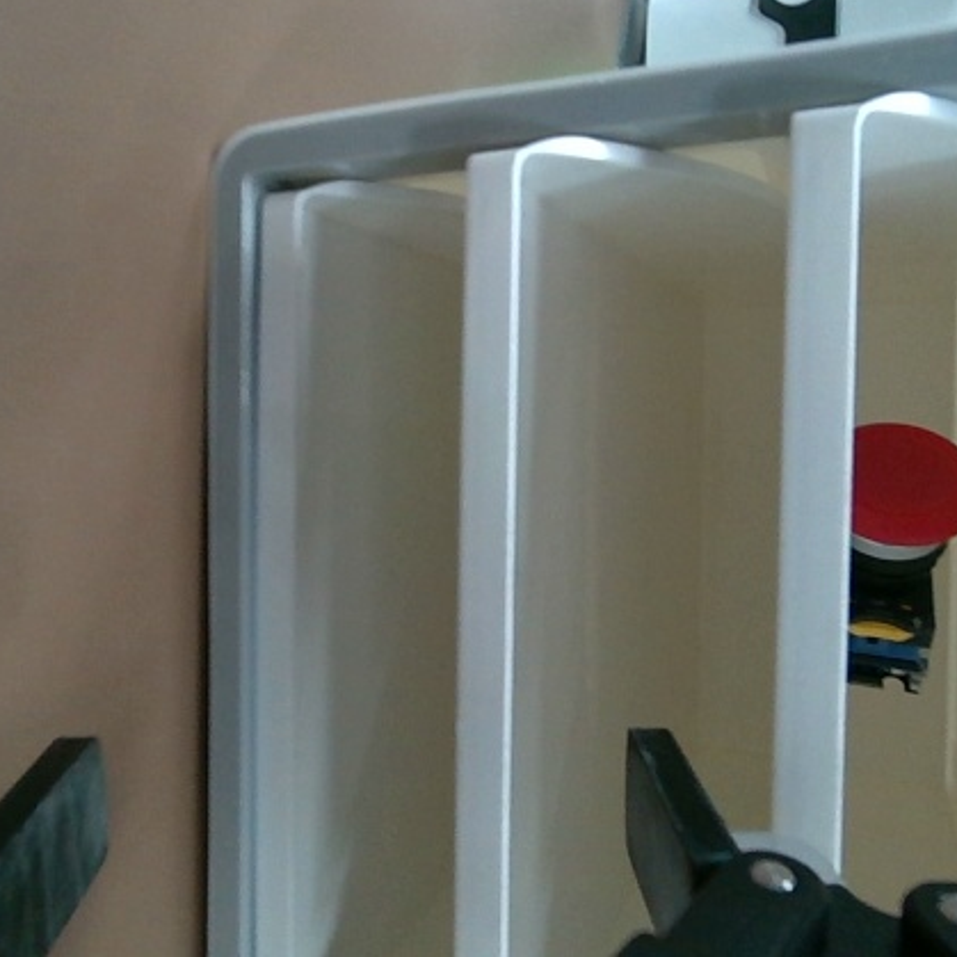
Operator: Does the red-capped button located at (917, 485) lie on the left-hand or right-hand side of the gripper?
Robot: right
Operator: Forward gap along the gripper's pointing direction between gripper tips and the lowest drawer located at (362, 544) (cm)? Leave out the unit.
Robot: 9.6
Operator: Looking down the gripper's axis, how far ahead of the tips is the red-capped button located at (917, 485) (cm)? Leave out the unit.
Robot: 6.0
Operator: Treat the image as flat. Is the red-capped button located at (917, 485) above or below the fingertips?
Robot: above
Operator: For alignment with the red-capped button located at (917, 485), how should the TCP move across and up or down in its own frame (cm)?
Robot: right: 13.3 / up: 4.0
